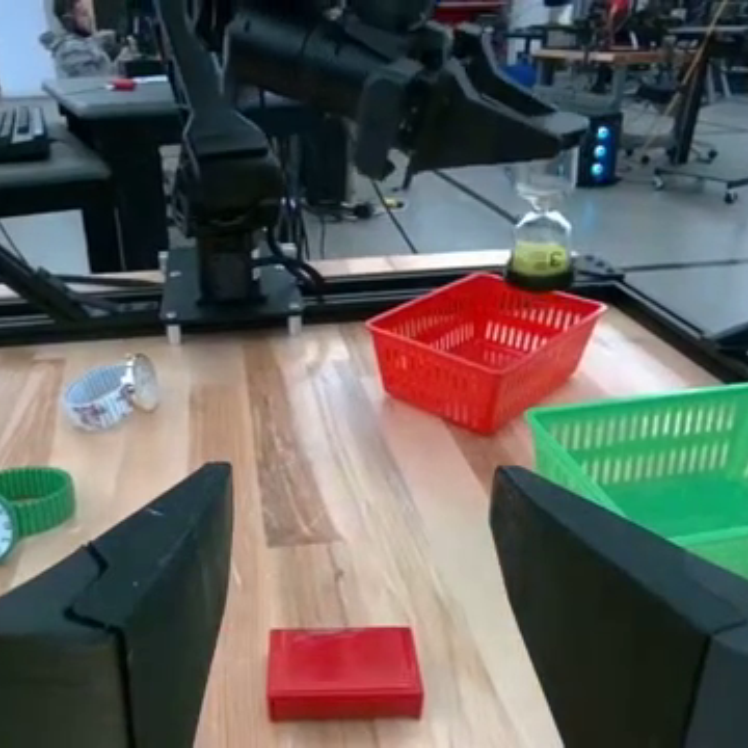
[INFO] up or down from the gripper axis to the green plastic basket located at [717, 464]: down
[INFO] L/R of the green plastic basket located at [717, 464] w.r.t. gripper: right
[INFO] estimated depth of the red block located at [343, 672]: 27 cm
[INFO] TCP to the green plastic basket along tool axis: 26 cm
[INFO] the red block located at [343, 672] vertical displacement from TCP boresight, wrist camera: 15 cm down
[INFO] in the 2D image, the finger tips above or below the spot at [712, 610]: above
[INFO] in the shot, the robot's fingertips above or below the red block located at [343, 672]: above
